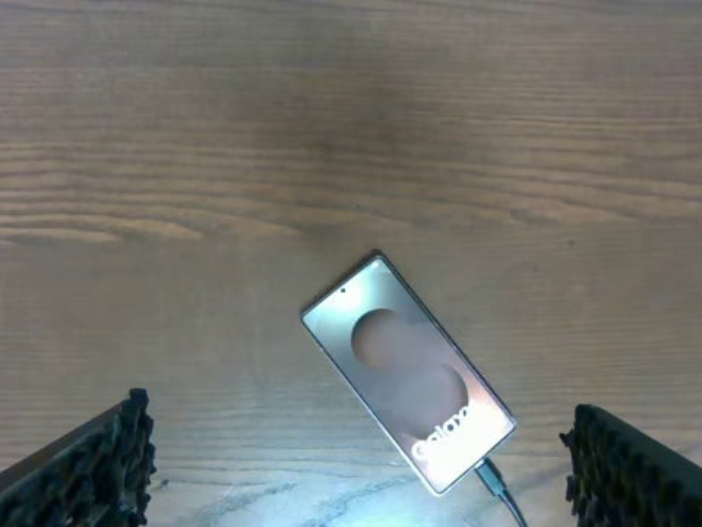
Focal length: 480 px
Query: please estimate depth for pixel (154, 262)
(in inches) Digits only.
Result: 14.3
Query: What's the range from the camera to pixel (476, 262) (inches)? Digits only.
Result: 14.5
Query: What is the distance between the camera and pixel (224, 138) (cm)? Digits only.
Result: 38.2
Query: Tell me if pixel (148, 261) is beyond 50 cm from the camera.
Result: No.
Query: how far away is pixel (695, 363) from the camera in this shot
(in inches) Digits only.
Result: 14.1
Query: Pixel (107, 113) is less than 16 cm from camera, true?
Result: No.
